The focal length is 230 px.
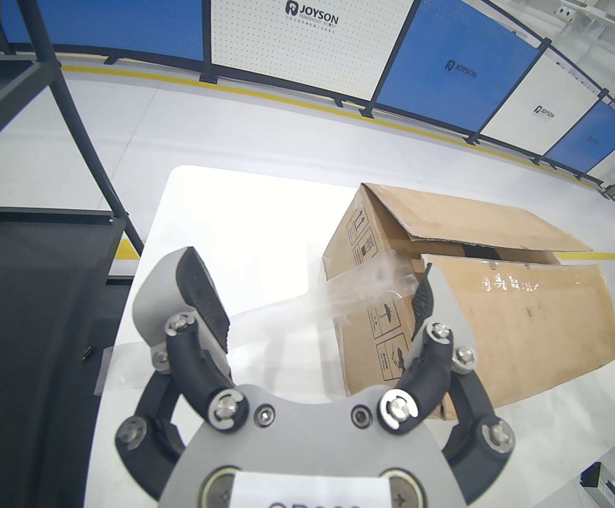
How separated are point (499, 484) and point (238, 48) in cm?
259.8

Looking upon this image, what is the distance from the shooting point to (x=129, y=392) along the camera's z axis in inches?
9.27

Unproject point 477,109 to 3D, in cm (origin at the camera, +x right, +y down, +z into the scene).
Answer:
(178.1, -157.5, 237.1)

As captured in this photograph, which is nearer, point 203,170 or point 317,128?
point 203,170

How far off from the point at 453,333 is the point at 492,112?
3429mm

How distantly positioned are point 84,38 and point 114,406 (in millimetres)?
2671

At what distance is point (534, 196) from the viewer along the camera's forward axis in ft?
8.067

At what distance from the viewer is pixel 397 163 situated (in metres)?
1.945

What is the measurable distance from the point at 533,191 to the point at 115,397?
375.1 cm

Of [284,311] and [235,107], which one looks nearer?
[284,311]

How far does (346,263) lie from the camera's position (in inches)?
12.05

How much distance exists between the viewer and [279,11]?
1575mm

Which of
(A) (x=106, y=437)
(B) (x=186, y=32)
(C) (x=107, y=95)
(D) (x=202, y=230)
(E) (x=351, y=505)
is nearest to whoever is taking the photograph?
(E) (x=351, y=505)

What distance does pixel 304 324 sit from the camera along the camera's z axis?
328mm

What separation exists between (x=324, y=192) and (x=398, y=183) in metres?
1.507

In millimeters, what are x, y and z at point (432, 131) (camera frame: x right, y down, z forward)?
(1355, -1400, 2551)

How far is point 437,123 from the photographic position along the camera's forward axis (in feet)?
8.216

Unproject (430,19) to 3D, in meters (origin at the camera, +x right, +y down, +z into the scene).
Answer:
(0.924, -1.867, 1.660)

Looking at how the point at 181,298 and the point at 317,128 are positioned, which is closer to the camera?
the point at 181,298

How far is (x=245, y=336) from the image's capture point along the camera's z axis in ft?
0.991

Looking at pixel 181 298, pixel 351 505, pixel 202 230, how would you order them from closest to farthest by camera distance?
pixel 351 505, pixel 181 298, pixel 202 230

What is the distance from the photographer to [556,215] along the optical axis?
2.396 m

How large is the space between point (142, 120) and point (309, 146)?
1112mm
